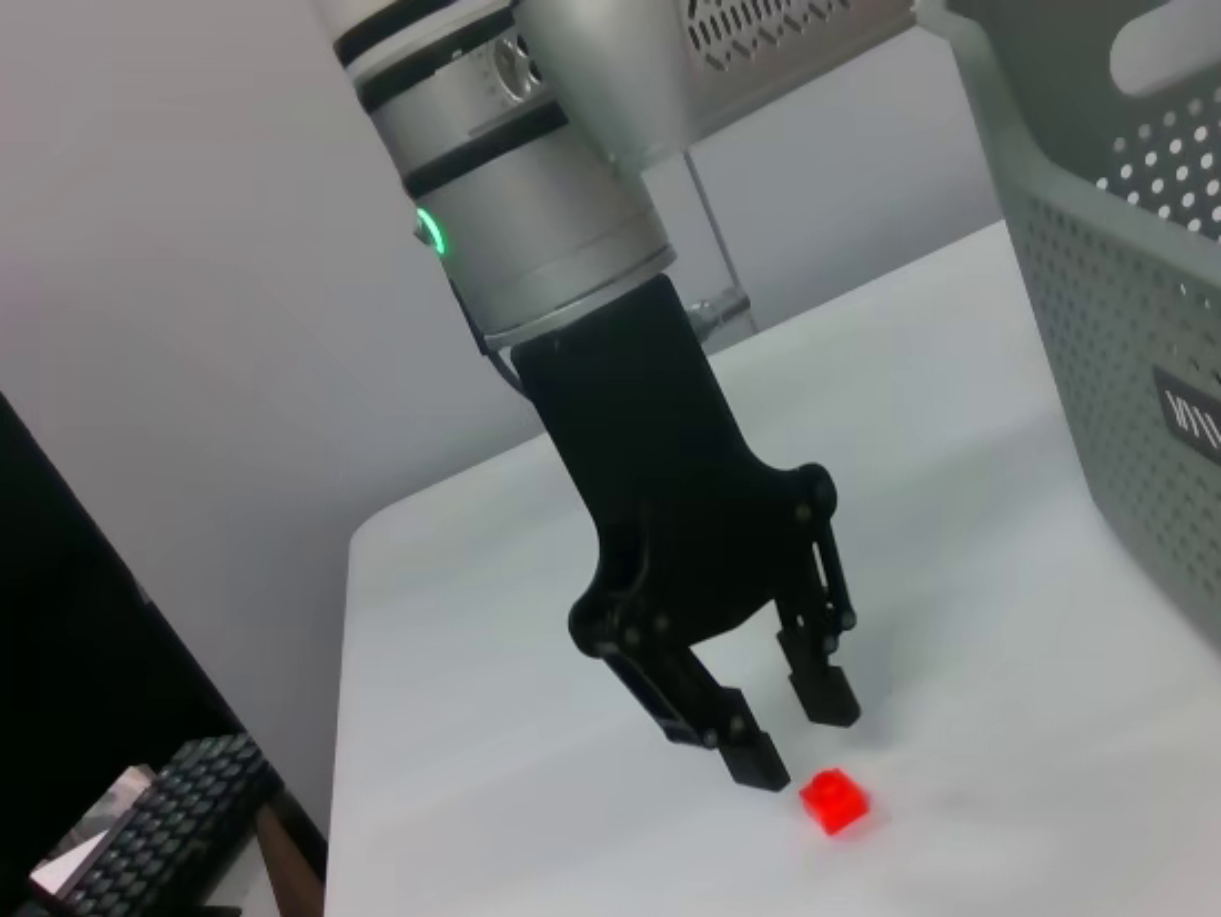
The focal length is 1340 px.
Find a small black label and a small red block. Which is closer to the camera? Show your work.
Small black label: pixel (1199, 420), depth ≈ 35.0 cm
Small red block: pixel (835, 800), depth ≈ 43.2 cm
Depths: 35.0 < 43.2
Answer: small black label
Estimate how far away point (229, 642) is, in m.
0.85
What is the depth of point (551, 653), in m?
0.60
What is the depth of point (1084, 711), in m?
0.44
